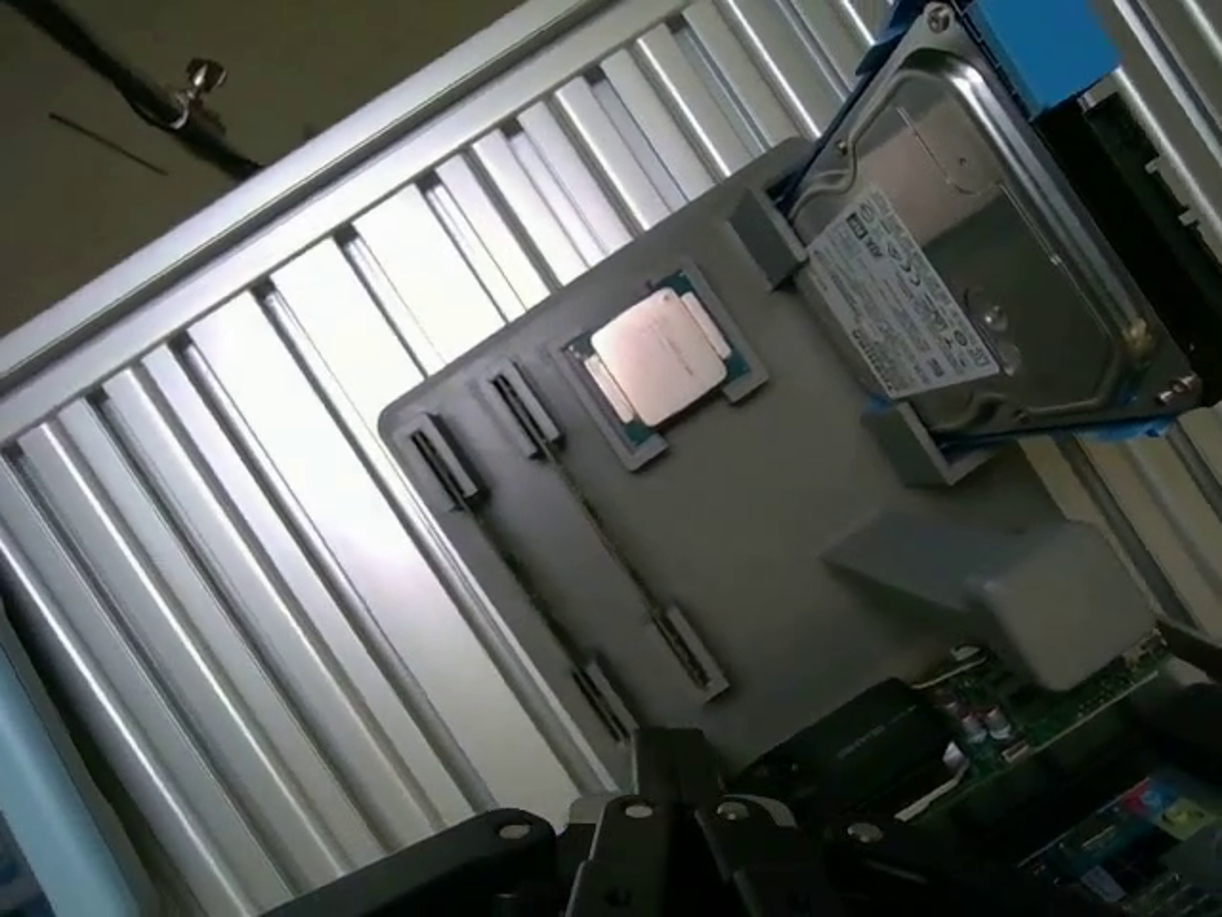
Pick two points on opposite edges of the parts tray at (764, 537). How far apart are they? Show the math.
Real span ≈ 16.7 cm
Edges: (513, 630), (864, 396)
Span in the image = sqrt((864 - 513)^2 + (630 - 396)^2) = 422 px
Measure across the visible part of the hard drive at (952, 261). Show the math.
Real span ≈ 10.1 cm
Edges: (849, 107), (1062, 426)
Span in the image = sqrt((1062 - 849)^2 + (426 - 107)^2) = 384 px
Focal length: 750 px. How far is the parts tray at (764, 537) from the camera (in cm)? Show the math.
Depth = focal length * real span / span in the image = 750 * 16.7 / 422 = 29.7 cm
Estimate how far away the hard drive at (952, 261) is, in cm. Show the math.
Depth = focal length * real span / span in the image = 750 * 10.1 / 384 = 19.7 cm
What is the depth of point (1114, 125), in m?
0.15
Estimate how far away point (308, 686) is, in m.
0.30
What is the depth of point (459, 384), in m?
0.30
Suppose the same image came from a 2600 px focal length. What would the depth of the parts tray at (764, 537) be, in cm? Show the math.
Depth = focal length * real span / span in the image = 2600 * 16.7 / 422 = 102.9 cm
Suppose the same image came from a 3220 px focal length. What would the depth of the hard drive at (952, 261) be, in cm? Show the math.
Depth = focal length * real span / span in the image = 3220 * 10.1 / 384 = 84.7 cm
